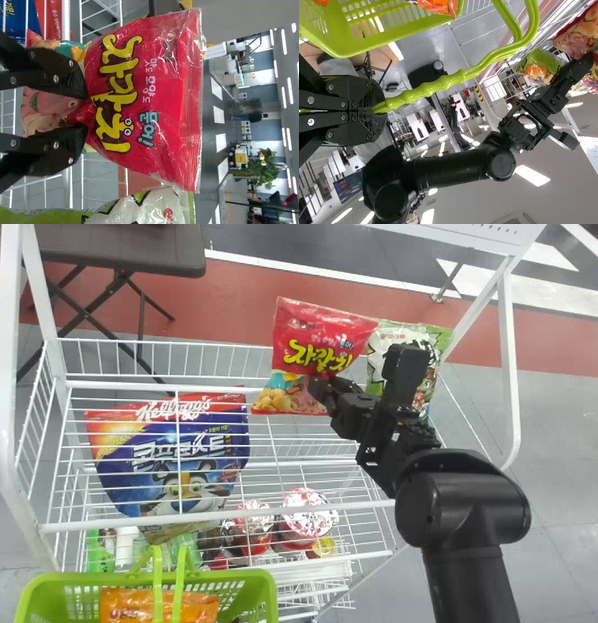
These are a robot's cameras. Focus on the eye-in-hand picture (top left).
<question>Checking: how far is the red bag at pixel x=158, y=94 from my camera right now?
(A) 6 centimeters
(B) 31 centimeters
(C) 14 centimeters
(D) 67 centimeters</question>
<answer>C</answer>
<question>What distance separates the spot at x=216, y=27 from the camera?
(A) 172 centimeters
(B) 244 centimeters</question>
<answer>A</answer>
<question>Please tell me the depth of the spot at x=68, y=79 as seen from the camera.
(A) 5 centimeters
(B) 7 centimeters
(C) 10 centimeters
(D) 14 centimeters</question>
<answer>D</answer>
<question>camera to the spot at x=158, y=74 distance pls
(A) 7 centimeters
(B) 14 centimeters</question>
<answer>B</answer>
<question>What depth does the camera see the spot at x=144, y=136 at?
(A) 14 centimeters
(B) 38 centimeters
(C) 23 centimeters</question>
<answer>A</answer>
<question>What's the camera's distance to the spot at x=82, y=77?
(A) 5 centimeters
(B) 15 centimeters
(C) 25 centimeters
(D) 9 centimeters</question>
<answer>B</answer>
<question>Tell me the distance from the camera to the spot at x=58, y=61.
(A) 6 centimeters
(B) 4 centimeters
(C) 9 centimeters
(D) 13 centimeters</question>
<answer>D</answer>
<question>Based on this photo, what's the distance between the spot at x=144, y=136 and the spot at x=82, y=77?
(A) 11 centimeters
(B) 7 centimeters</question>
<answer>B</answer>
